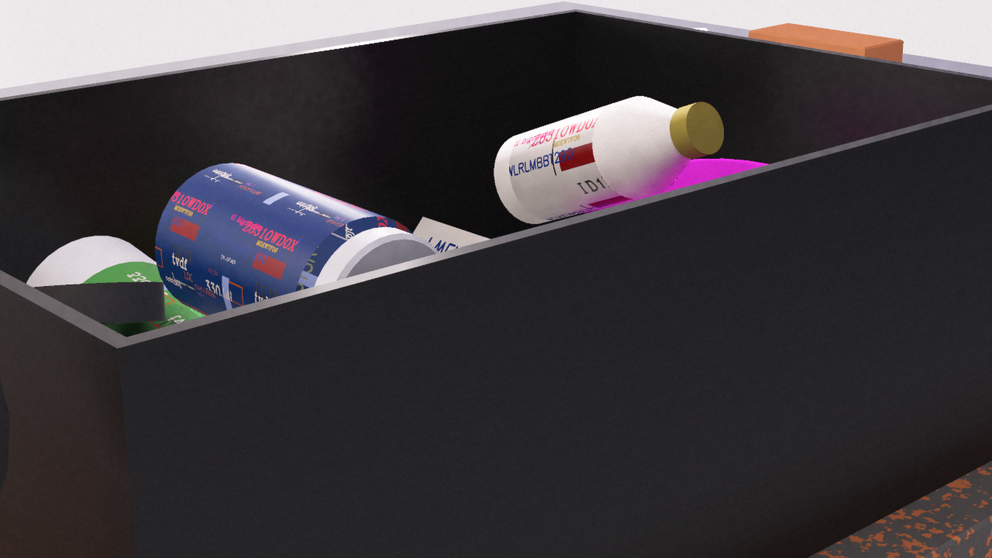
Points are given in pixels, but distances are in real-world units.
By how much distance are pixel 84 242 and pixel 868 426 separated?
0.445 meters

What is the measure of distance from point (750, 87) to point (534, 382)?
1.521ft

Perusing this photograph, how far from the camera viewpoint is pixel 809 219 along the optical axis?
0.758 metres

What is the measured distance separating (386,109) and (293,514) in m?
0.526

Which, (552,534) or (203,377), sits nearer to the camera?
(203,377)

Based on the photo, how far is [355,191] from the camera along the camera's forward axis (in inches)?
42.09

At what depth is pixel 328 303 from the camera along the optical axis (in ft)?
1.878

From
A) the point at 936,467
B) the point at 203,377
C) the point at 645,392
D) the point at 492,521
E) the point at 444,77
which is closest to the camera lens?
the point at 203,377

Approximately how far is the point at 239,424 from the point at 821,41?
291.2cm

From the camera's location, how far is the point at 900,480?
873mm

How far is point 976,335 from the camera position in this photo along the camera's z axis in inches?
35.08

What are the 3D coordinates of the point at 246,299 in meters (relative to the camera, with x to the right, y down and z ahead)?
(-0.105, 0.009, 0.657)

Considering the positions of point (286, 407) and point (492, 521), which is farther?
point (492, 521)

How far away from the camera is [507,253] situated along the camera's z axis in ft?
2.058

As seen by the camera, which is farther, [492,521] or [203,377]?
[492,521]

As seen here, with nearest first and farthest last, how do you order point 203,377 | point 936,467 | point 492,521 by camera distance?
1. point 203,377
2. point 492,521
3. point 936,467

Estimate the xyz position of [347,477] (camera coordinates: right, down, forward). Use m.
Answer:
(-0.057, 0.076, 0.599)

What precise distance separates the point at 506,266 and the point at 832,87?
448 mm

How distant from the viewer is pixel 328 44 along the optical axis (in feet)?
20.528

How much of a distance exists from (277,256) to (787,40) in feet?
9.395

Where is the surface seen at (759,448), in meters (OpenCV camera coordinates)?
(0.130, 0.084, 0.775)

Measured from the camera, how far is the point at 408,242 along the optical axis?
25.12 inches

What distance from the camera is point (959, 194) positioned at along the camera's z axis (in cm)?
84.3
